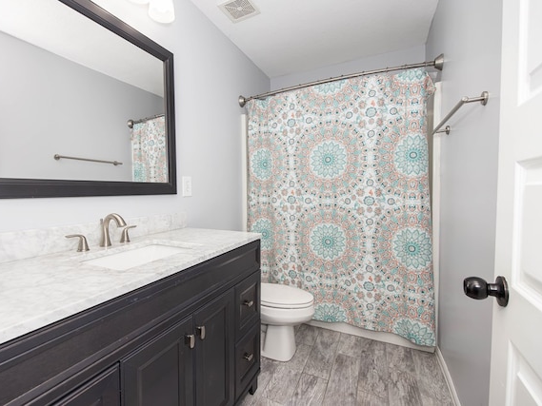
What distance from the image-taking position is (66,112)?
1.03 m

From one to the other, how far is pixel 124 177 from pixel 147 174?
12cm

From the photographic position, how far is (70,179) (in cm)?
104

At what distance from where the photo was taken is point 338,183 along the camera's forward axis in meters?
1.85

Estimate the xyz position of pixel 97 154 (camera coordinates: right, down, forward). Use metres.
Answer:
(-0.79, -0.22, 1.14)

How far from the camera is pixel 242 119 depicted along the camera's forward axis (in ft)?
7.24

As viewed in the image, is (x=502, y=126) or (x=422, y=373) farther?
(x=422, y=373)

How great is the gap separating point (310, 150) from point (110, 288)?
162 centimetres

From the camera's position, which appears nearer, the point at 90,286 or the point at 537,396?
the point at 537,396

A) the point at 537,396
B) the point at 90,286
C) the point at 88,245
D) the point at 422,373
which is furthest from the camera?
the point at 422,373

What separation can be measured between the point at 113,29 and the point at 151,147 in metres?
0.56

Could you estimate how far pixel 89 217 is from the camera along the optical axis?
43.3 inches

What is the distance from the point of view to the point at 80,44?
3.53 ft

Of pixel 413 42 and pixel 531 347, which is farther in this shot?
pixel 413 42

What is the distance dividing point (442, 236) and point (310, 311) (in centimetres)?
98

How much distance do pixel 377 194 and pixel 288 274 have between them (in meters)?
0.97

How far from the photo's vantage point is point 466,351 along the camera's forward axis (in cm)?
113

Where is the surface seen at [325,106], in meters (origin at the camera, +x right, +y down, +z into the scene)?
(0.42, -0.74, 1.86)

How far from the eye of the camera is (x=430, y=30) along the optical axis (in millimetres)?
1836

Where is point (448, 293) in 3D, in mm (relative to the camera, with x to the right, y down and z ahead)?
(1051, 536, 1428)

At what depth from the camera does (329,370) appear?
1.54 m

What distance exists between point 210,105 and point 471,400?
2191mm

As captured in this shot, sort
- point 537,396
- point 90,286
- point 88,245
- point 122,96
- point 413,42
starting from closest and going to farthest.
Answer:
point 537,396
point 90,286
point 88,245
point 122,96
point 413,42
